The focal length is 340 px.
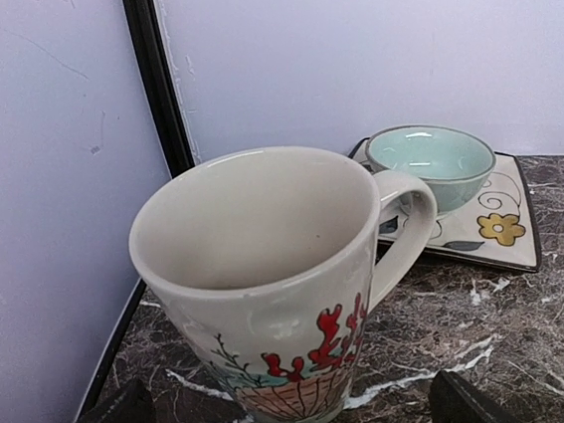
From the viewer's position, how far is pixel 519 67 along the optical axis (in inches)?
14.29

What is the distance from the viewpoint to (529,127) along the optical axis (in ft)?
1.334

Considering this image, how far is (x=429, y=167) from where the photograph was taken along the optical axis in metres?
0.315

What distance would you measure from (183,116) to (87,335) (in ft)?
1.042

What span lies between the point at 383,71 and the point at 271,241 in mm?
330

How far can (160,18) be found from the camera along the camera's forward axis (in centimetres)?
38.3

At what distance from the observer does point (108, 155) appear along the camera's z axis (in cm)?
33.3

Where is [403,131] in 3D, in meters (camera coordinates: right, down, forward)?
(0.124, -0.082, 0.329)

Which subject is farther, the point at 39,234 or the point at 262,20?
the point at 262,20

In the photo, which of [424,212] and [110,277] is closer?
[424,212]

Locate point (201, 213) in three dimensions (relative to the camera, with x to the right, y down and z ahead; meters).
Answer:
(-0.037, 0.001, 0.153)

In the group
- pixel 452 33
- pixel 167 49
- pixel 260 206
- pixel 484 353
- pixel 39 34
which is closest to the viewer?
pixel 260 206

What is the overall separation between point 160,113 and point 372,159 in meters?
0.297

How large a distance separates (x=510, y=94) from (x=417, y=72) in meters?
0.147

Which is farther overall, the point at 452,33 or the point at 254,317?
the point at 452,33

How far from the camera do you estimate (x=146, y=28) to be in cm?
36.5

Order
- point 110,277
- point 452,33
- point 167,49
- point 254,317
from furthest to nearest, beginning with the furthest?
point 167,49 > point 452,33 > point 110,277 > point 254,317

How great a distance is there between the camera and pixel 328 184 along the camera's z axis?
0.473ft

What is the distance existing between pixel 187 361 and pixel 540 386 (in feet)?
0.797

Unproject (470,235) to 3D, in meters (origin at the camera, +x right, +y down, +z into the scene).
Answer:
(0.168, 0.021, 0.271)

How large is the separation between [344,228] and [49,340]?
0.247 meters

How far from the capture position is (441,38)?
14.35 inches

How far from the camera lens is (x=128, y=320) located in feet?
0.975
